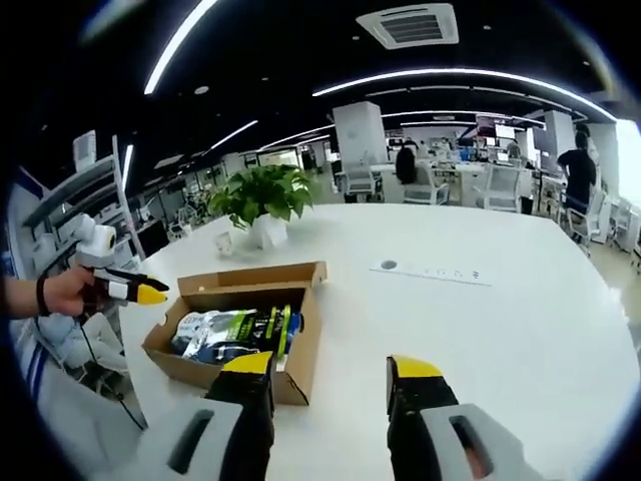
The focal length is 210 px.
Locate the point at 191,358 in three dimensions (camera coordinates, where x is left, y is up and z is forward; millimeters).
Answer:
(198, -142, 229)

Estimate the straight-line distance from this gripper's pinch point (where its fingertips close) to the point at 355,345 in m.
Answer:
0.198

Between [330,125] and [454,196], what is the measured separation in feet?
13.955

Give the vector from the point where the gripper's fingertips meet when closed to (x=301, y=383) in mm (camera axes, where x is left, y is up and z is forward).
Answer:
(45, -89, 86)

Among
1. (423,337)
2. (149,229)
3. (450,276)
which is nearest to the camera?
(423,337)

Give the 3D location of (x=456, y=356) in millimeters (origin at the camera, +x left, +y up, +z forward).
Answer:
(-178, -140, 241)

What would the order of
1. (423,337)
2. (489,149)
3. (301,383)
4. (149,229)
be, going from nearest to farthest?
(301,383) < (423,337) < (149,229) < (489,149)

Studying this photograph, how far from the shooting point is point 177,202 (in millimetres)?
4921

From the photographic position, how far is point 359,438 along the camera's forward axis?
0.567 ft

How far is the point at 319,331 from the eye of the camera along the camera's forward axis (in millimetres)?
339

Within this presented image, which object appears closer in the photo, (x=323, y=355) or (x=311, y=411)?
(x=311, y=411)

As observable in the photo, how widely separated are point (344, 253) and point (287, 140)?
6.090m

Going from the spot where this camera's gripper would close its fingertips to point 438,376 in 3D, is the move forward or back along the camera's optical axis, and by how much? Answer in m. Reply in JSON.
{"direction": "back", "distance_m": 0.057}

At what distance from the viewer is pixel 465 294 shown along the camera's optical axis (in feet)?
1.148

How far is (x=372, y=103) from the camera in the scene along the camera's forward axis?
15.066 ft

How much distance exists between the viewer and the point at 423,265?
47.4 centimetres

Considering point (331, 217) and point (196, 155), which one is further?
point (196, 155)

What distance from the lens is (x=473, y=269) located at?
411 mm

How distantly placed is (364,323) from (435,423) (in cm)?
31.1

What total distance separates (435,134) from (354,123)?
256.4 cm

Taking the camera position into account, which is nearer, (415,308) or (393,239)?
(415,308)

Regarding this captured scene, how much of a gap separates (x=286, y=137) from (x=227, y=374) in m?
6.522

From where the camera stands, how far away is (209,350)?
24.2 centimetres

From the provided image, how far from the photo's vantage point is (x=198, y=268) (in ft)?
2.342

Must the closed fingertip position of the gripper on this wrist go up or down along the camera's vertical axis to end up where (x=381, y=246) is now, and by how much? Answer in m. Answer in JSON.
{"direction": "up", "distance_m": 0.091}

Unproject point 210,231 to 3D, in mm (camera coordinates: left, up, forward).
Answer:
(813, 179, 1261)

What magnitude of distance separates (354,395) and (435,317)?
18.9 centimetres
